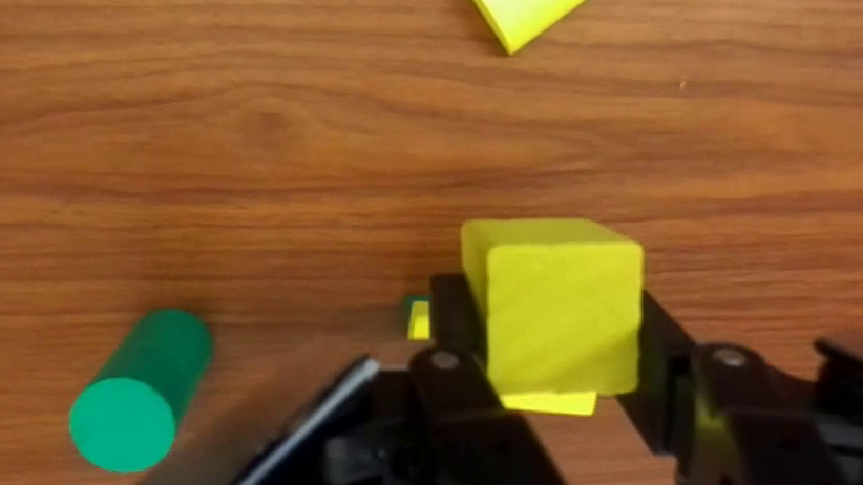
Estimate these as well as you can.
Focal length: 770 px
[request] If this image were projected onto a thin translucent screen, which side of the green cylinder @ (127, 410) would the block @ (552, 269) seem to be on, left or right, to someone standing beside the projector?
[reply] right
[request] Measured horizontally, which is nearer the right border of the photo: the green cylinder @ (127, 410) or the block @ (552, 269)?
[reply] the block
[request] A robot must reject the incorrect claim about distance to the camera. Which does it reject: the green cylinder @ (127, 410) is nearer or the block @ (552, 269) is nearer?
[reply] the green cylinder is nearer
[request] If the image is read out row by row starting from the top, is the block @ (552, 269) reached before the green cylinder @ (127, 410)?
[reply] yes
[request] If objects were handed over in order from the top of the image to the bottom, which of the green cylinder @ (127, 410) or the block @ (552, 269) would be handed over first?
[reply] the block
[request] If a ripple spread out evenly in all directions from the camera, which object would it pass first, the green cylinder @ (127, 410) or the block @ (552, 269)?
[reply] the block
